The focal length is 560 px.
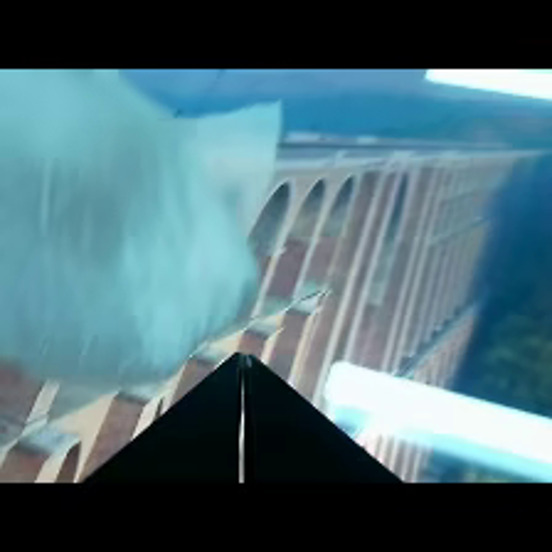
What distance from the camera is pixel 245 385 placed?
5.76 inches

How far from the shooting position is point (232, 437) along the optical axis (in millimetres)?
117

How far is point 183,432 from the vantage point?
115mm

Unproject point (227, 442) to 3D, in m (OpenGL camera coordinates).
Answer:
(-0.002, -0.028, -0.117)

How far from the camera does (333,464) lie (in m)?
0.106

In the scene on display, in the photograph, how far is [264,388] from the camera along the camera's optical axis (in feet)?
0.472

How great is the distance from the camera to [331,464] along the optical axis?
0.106 metres

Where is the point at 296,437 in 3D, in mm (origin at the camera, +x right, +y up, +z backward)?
(12, -27, -116)

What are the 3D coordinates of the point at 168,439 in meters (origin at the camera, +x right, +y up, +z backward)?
(-0.014, -0.027, -0.112)

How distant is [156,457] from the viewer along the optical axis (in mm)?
105

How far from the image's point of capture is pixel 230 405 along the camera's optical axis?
0.132 metres

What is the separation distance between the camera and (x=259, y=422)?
0.419 feet
